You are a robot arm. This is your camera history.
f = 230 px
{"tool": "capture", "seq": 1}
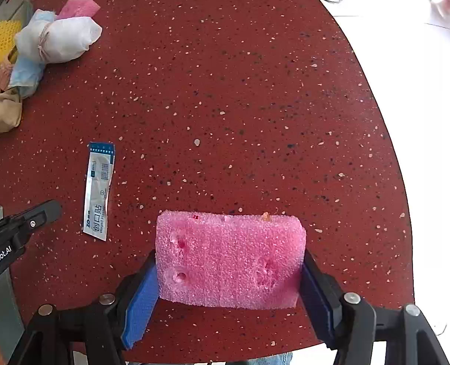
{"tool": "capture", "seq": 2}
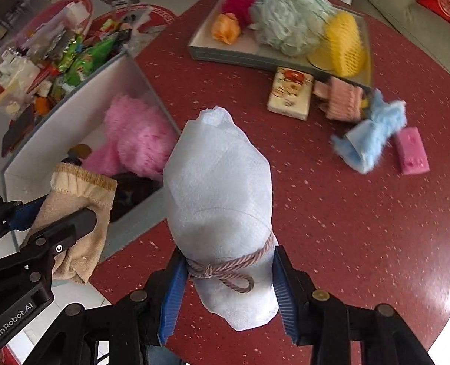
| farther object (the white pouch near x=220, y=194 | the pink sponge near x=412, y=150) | the pink sponge |
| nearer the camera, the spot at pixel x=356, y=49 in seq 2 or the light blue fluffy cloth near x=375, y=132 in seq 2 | the light blue fluffy cloth near x=375, y=132 in seq 2 |
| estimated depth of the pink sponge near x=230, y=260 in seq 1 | 10 centimeters |
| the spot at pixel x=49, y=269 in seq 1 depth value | 21 centimeters |
